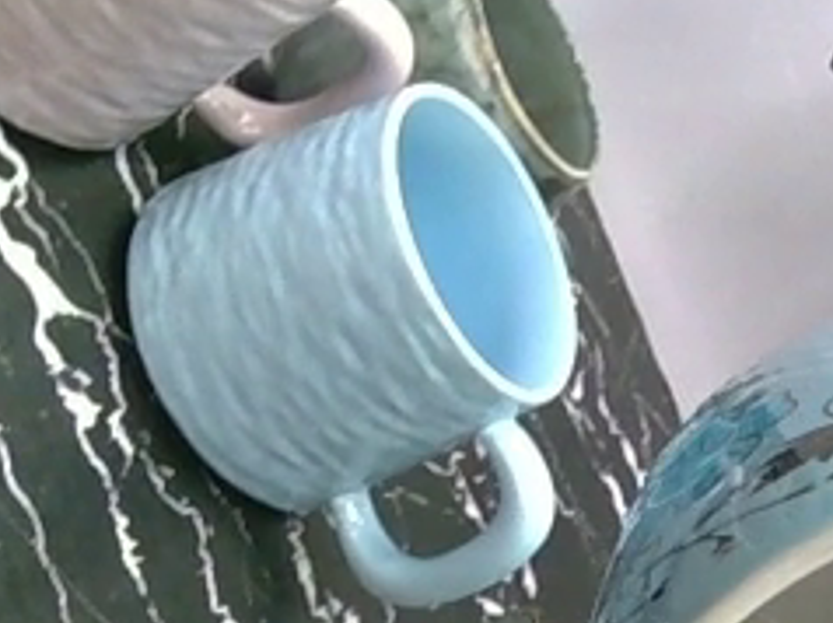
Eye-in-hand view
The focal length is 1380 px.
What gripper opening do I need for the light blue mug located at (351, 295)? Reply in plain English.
To grasp the light blue mug located at (351, 295), the gripper must open about 0.119 m.
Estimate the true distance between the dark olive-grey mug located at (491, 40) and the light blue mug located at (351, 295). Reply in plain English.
Measured point to point, the dark olive-grey mug located at (491, 40) and the light blue mug located at (351, 295) are 0.115 m apart.
